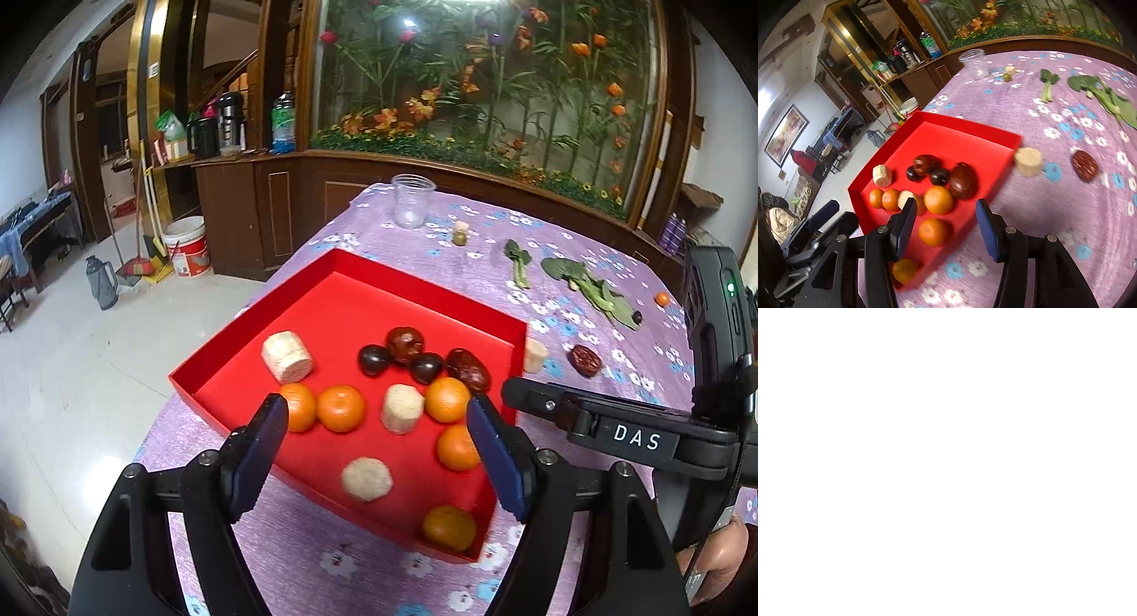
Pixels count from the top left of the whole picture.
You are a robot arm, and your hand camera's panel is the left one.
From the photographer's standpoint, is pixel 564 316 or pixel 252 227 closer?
pixel 564 316

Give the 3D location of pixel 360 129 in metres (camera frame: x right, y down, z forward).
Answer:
(-0.084, -0.911, 1.184)

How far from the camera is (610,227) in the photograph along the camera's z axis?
1098 mm

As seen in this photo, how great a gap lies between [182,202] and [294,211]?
942 millimetres

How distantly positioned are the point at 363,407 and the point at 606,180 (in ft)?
5.485

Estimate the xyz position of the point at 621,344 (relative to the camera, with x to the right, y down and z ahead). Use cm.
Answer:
(35.2, 3.5, 31.0)

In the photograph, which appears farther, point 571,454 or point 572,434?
point 571,454

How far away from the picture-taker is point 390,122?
112.6 cm

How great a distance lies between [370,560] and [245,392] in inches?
6.12

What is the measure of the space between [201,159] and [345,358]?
1553mm

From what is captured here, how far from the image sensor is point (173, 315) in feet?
4.396

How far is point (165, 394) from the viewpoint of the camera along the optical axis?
978 mm

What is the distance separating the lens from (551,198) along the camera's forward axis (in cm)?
112.0

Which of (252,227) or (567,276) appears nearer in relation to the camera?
(567,276)

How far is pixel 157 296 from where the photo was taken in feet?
4.730

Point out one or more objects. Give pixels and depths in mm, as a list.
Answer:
- red tray [245, 365]: 228 mm

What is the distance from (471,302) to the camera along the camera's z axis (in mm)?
291

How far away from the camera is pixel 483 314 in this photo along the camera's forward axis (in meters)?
0.290
